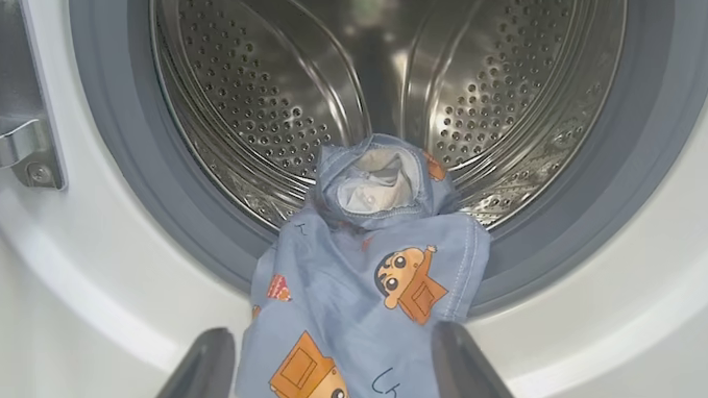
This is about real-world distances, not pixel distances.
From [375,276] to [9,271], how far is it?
9.01 inches

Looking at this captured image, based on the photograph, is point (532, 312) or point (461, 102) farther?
point (461, 102)

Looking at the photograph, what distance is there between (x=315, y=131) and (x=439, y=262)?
346 millimetres

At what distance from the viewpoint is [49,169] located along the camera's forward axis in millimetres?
298

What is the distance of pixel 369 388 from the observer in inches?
11.67

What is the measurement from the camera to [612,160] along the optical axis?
0.312 metres

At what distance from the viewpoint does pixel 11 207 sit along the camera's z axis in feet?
0.997

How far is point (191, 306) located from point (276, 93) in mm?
346

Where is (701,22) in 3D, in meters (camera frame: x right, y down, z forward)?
(0.176, -0.089, 0.272)

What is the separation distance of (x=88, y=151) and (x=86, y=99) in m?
0.030

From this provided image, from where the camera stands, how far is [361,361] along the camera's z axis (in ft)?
0.985

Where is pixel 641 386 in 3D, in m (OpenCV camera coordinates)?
(0.212, 0.136, 0.356)

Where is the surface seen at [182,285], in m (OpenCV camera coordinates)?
(-0.115, 0.059, 0.336)

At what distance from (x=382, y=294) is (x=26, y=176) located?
22.2 centimetres

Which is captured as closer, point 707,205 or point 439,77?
point 707,205

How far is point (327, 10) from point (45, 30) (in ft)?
1.221

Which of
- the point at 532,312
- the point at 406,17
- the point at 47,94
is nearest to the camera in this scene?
the point at 47,94

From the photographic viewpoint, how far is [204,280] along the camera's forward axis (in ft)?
1.102

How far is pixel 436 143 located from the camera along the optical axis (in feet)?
2.126

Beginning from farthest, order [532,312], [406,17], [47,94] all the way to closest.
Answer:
[406,17], [532,312], [47,94]

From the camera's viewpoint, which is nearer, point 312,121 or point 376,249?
point 376,249

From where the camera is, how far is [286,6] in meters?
0.599

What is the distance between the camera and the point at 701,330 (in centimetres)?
33.4
